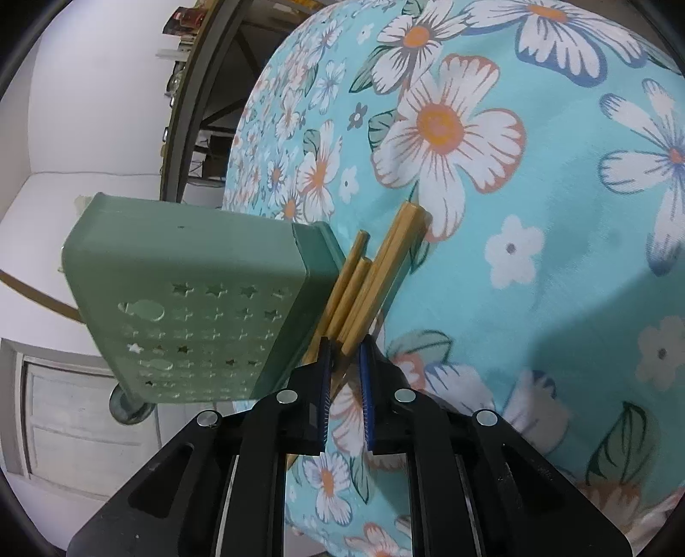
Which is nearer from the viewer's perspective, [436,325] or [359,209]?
[436,325]

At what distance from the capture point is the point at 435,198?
0.083 m

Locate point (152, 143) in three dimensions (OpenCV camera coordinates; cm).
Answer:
(-163.6, -114.0, 148.7)

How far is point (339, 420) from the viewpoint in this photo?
12.5 centimetres

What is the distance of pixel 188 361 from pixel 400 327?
5.23 inches

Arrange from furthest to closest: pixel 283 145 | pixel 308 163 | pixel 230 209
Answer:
pixel 230 209, pixel 283 145, pixel 308 163

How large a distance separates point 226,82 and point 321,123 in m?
1.687

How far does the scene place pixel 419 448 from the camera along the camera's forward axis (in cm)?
5.6

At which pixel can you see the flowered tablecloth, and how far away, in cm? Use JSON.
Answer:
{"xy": [534, 266], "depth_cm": 5.5}

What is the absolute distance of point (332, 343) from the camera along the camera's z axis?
0.115 m

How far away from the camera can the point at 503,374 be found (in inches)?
2.39

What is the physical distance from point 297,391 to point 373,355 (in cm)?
3.2

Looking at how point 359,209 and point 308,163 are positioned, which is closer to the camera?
point 359,209

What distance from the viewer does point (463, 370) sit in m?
0.072

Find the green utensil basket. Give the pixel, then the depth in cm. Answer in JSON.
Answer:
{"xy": [192, 309], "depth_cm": 10.9}

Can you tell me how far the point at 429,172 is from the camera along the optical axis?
0.084m

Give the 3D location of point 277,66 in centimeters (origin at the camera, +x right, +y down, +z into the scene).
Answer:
(-12.0, -35.4, 31.3)

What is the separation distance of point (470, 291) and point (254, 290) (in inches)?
3.63

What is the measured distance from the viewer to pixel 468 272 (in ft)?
0.239
